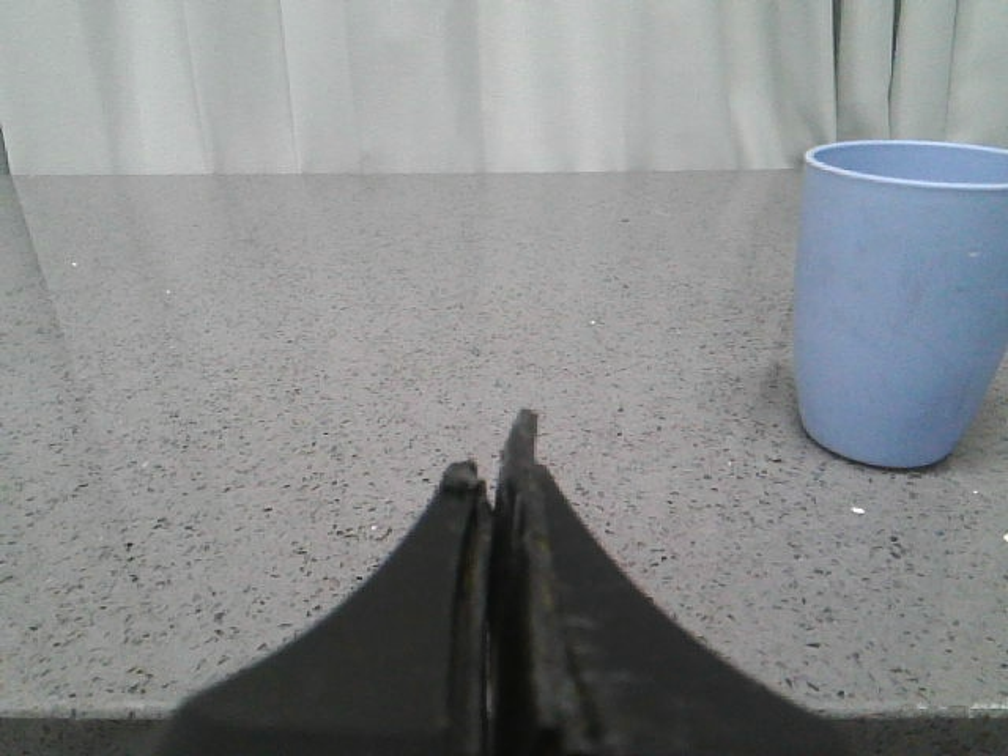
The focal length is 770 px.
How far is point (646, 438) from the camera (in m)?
0.301
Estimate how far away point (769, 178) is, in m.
0.725
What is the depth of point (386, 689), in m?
0.060
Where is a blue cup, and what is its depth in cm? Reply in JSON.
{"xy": [901, 271], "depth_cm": 24.3}
